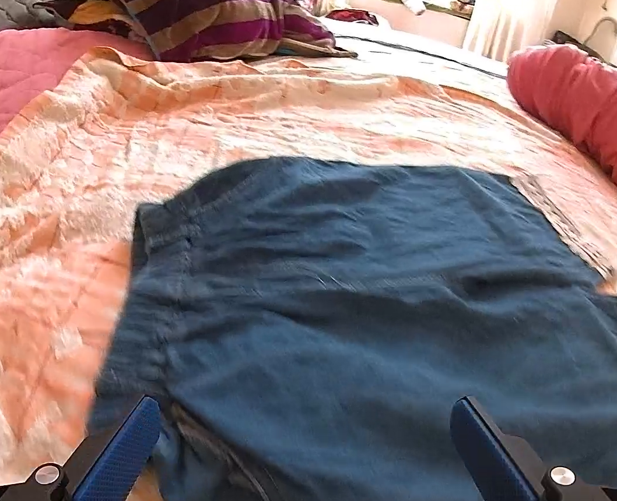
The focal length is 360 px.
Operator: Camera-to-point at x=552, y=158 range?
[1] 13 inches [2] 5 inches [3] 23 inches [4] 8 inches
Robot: 3
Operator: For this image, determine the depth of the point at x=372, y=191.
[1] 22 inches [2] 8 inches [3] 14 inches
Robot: 3
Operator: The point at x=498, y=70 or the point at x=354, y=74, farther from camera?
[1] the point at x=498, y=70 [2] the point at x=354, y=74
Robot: 1
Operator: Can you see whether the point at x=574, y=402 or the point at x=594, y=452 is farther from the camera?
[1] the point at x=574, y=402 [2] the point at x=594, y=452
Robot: 1
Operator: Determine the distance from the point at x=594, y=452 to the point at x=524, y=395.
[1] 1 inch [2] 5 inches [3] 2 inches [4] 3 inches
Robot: 4
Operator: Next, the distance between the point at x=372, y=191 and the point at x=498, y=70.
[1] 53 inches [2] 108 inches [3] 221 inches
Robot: 1
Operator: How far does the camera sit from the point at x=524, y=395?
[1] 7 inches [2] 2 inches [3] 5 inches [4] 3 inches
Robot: 1
